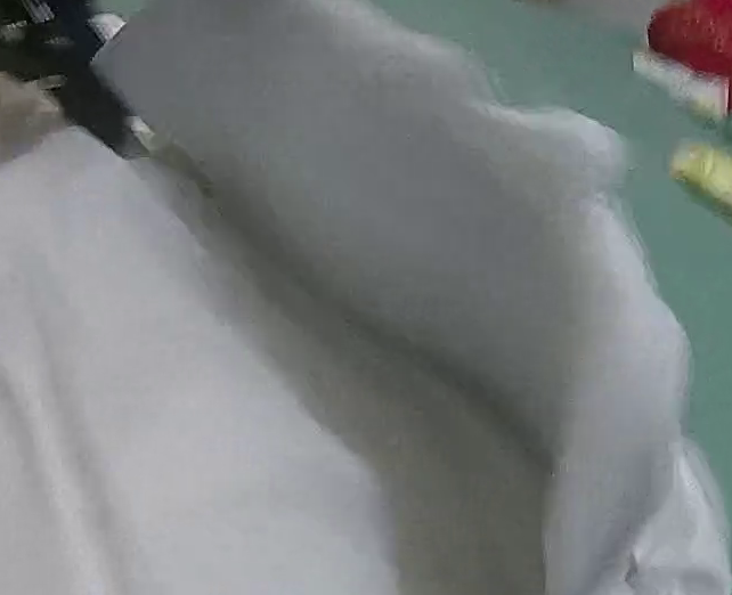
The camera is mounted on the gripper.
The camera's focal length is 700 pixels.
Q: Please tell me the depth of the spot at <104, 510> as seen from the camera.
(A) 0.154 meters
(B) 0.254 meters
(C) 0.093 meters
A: A
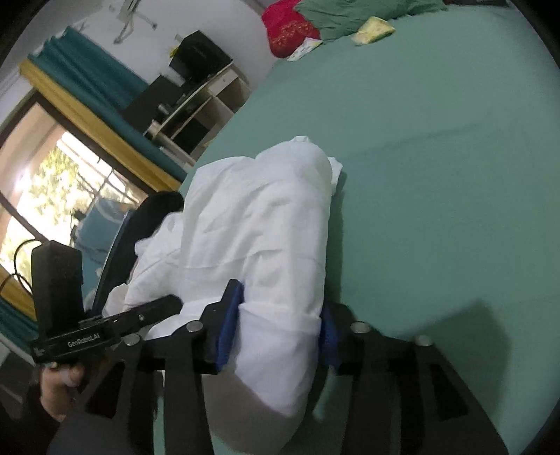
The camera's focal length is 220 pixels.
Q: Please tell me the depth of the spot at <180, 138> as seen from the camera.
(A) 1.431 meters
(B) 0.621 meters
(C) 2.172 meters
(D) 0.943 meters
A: A
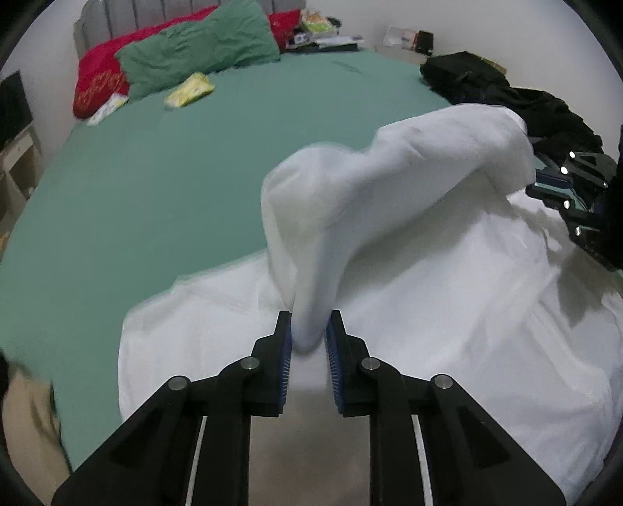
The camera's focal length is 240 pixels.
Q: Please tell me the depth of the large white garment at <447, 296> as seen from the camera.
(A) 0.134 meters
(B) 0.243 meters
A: A
